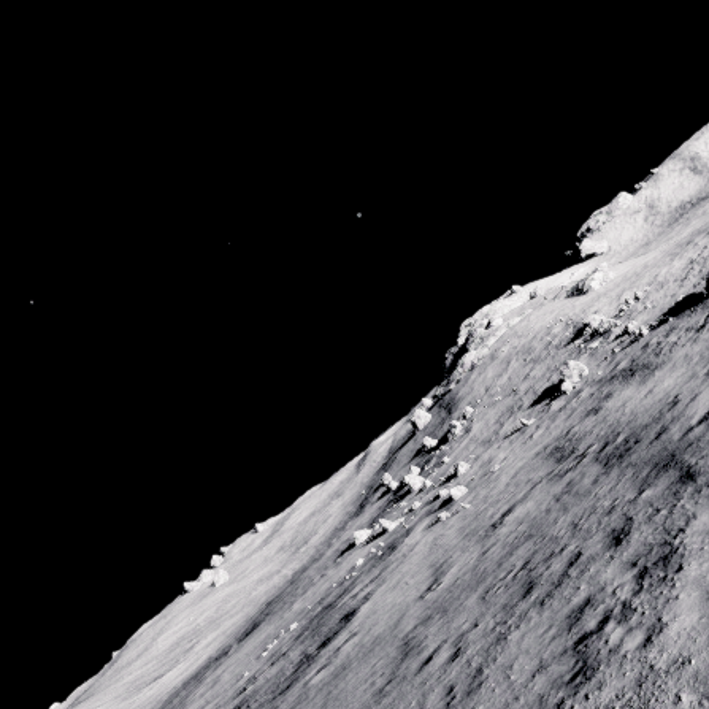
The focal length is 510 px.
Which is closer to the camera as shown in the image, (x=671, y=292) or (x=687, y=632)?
(x=687, y=632)

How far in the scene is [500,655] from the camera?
31.4 feet

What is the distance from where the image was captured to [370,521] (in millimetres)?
52633

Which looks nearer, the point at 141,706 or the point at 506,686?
the point at 506,686

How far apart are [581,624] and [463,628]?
3.81m

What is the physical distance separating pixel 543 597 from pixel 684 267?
4425 centimetres

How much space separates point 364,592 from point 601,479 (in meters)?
13.2

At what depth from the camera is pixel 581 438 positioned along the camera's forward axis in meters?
21.8

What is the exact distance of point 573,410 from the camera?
1149 inches

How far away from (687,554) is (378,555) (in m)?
23.4

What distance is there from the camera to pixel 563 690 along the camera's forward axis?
24.3 feet

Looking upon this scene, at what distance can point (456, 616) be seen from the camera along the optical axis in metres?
12.9

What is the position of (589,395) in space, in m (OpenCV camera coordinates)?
(13.01, 2.49, 29.74)

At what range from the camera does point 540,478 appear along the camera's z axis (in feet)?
66.9

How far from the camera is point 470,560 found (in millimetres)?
16569

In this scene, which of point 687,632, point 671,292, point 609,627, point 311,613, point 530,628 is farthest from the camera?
point 671,292

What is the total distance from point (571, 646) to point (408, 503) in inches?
1369

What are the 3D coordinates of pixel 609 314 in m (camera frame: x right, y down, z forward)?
(23.63, -3.41, 50.33)

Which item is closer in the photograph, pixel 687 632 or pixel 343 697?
pixel 687 632

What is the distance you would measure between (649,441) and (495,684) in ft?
31.0

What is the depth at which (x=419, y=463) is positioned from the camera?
60.8m

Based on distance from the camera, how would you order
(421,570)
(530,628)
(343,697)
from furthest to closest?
1. (421,570)
2. (343,697)
3. (530,628)

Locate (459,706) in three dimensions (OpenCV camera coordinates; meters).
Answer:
(1.84, 6.30, 8.85)
